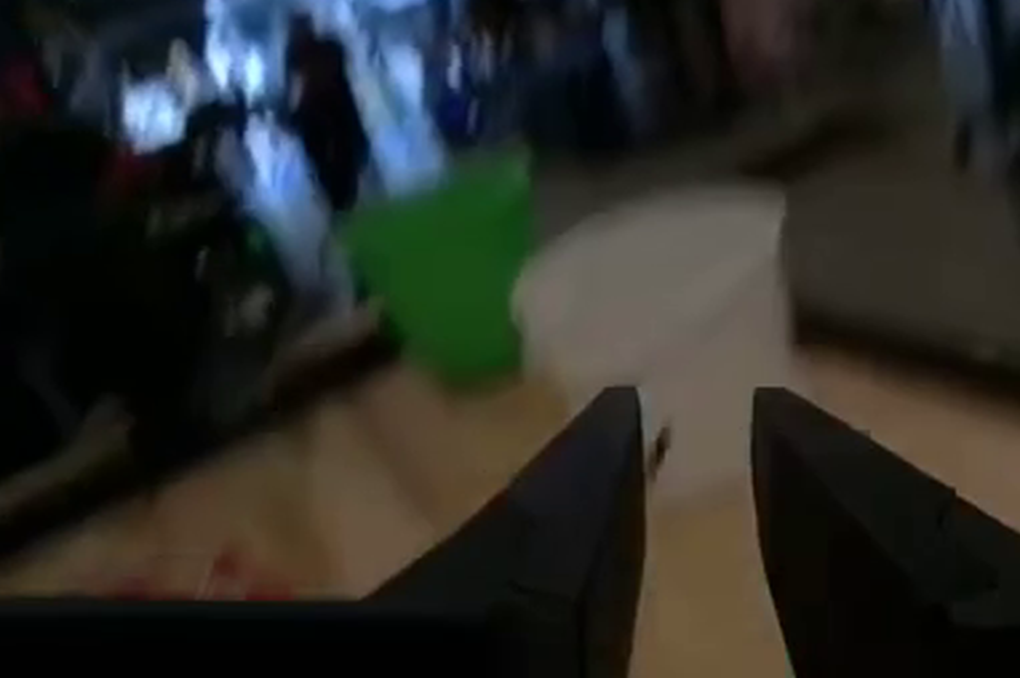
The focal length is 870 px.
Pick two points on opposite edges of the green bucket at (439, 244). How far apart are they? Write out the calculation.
Actual size ≈ 15.9 cm
Edges: (429, 190), (511, 373)
Size in the image = √((511 − 429)² + (373 − 190)²) = 201 px
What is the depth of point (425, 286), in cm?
61.3
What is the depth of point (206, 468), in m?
0.661
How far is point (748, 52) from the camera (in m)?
4.897
